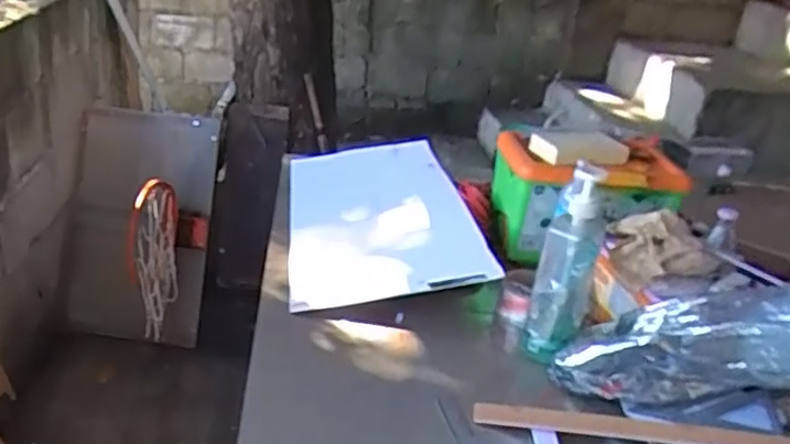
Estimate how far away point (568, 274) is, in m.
0.923
